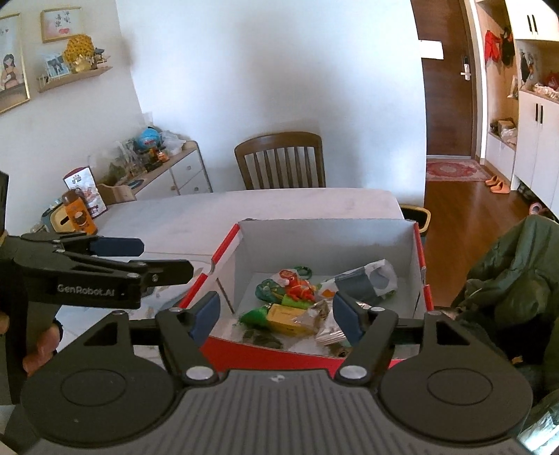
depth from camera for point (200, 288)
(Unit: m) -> 0.318
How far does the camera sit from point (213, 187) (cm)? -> 161.2
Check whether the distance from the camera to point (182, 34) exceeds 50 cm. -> Yes.
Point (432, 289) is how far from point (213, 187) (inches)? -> 56.5
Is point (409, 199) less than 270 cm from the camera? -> Yes.
